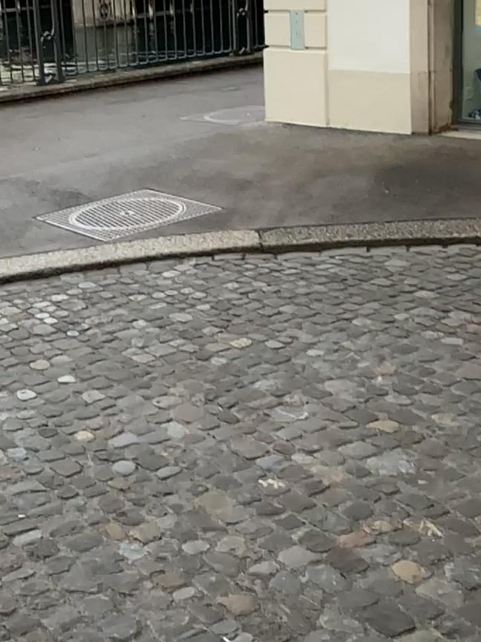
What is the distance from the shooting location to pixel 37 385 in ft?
14.4

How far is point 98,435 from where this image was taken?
3.89 m

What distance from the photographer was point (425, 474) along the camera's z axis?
3.44m

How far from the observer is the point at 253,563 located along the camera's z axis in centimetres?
303

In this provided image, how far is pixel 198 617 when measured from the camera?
2800 mm

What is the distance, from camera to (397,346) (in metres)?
4.47

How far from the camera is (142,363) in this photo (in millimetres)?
4499
